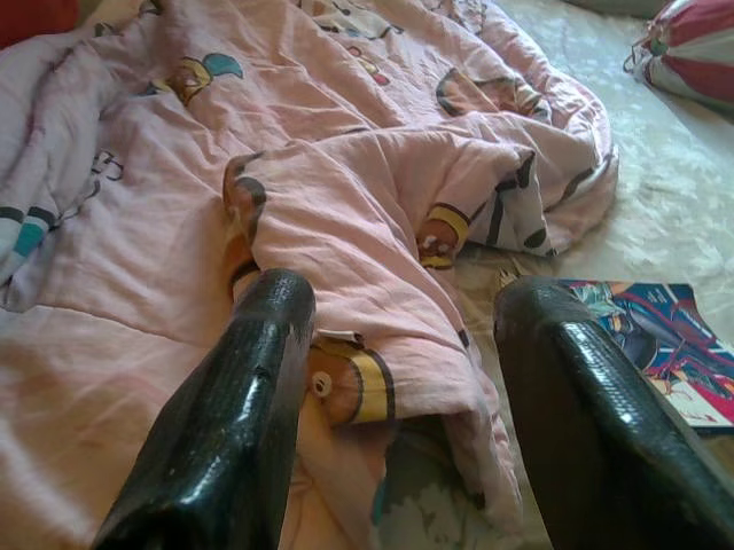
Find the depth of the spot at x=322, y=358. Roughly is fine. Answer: 24 centimetres.
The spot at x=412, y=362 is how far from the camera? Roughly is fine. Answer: 24 centimetres.
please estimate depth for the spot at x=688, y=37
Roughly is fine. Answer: 85 centimetres.
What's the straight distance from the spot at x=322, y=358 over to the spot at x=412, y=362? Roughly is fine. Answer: 5 centimetres.
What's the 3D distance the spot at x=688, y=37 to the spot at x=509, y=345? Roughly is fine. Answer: 105 centimetres.
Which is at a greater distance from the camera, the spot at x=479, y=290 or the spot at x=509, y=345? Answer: The spot at x=479, y=290.
